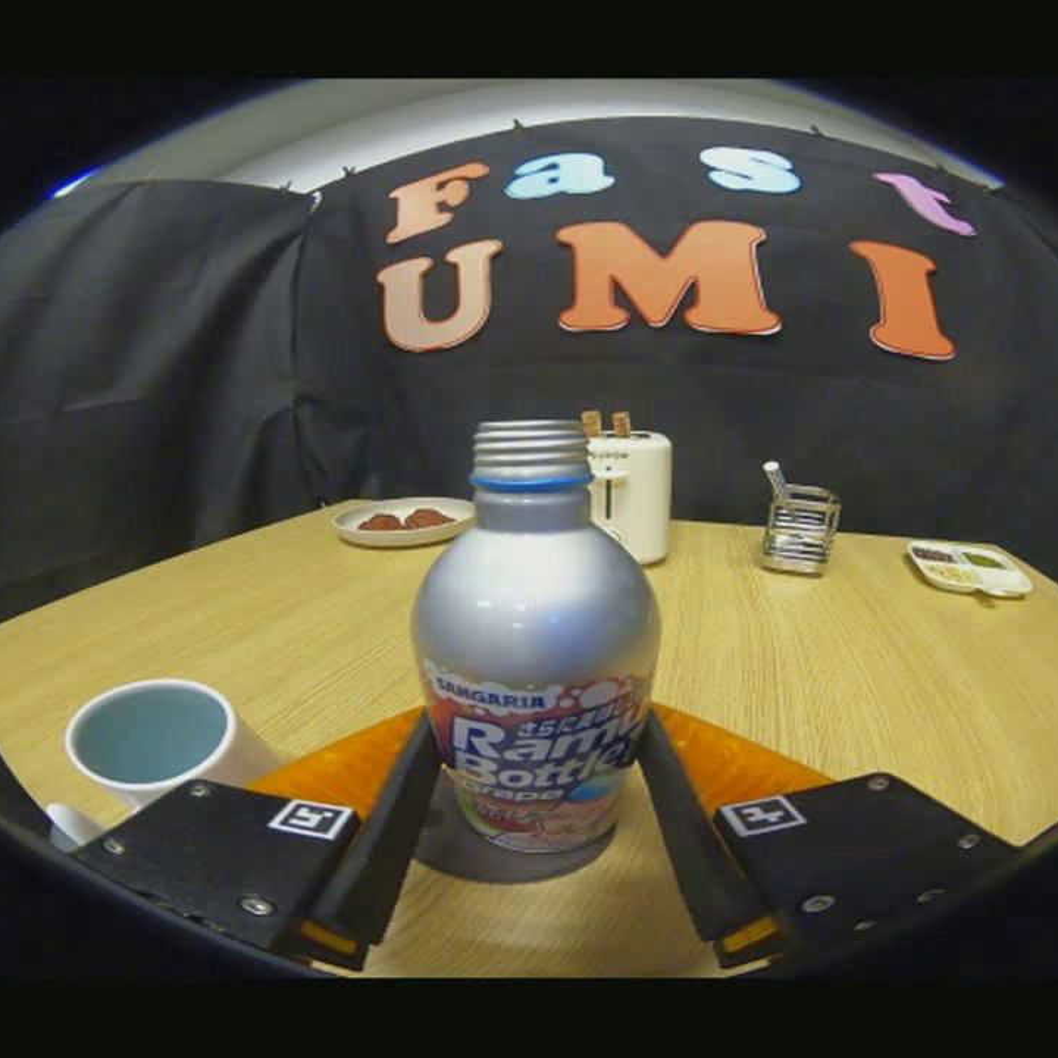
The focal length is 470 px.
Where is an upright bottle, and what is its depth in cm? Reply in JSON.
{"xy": [535, 634], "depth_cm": 10.1}
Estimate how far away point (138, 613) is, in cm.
39.0
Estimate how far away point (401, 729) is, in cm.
13.2
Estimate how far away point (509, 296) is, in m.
0.78
